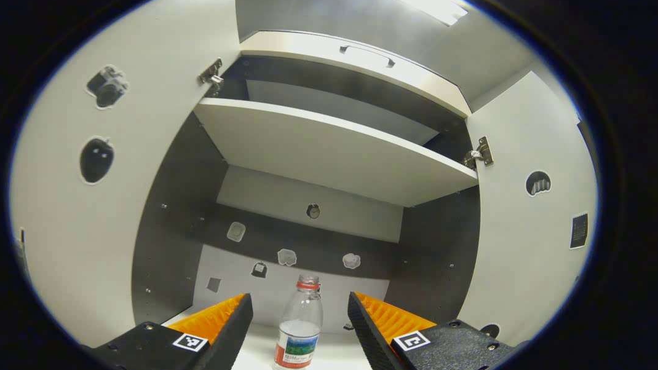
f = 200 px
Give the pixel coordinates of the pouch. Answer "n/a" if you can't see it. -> n/a
